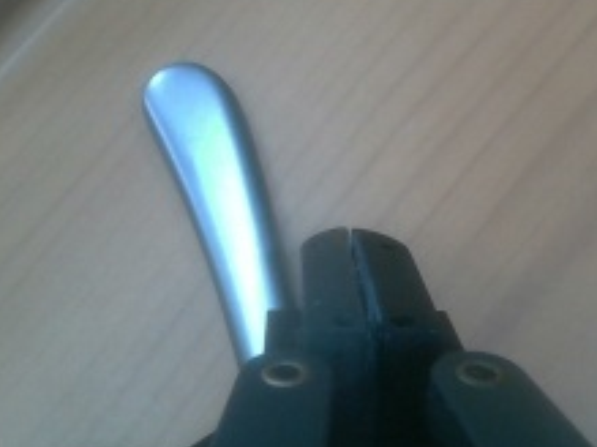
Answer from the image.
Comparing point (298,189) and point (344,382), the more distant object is point (298,189).
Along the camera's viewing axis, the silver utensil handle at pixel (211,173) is 11.6 cm out.
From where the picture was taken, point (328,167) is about 12.0 cm away.
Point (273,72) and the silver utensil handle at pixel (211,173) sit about 2.7 cm from each other.
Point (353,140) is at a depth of 12.2 cm.
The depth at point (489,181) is 12.0 cm.
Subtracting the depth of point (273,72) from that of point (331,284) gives -4.1 cm.
